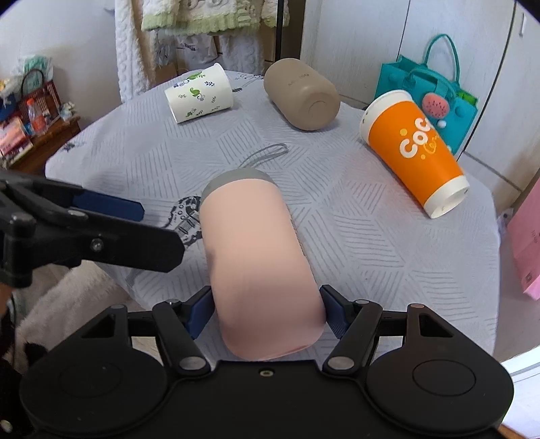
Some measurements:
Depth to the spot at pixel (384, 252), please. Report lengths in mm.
Close to 203 mm.

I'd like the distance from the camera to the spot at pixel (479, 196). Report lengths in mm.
I'd estimate 269 mm.

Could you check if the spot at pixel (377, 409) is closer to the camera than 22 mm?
no

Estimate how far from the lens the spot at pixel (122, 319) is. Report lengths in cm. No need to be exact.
It's roughly 7 cm from the lens.

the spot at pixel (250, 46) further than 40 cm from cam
yes

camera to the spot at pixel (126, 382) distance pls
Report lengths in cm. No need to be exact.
Approximately 5 cm.

